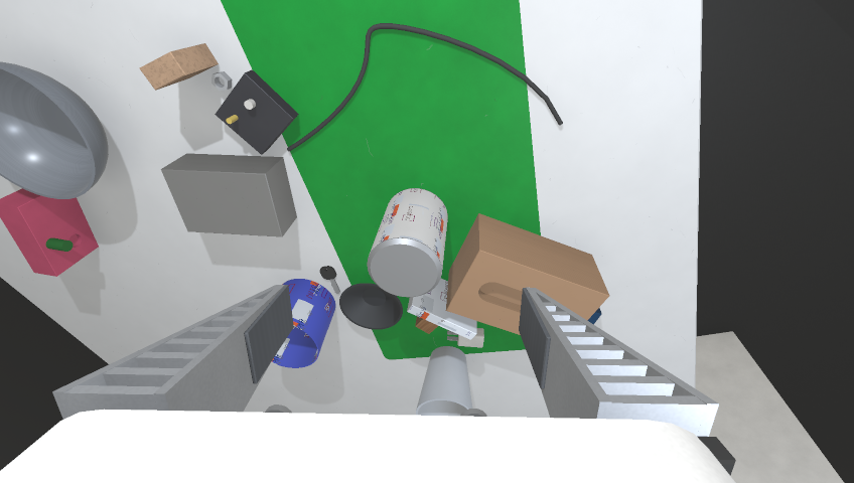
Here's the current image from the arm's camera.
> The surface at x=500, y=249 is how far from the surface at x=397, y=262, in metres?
0.114
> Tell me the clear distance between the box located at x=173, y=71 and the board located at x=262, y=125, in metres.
0.026
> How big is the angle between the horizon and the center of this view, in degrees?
55
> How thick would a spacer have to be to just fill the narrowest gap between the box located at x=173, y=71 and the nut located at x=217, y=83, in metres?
0.006
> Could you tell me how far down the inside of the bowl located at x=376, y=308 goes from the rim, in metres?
0.020
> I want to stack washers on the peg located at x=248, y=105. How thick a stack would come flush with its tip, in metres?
0.007
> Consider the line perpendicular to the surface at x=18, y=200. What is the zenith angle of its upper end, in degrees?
89
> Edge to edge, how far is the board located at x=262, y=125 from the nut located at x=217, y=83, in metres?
0.006
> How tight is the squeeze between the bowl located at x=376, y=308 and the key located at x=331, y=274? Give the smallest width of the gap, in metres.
0.019
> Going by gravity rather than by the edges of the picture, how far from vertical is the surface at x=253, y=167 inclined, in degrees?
0
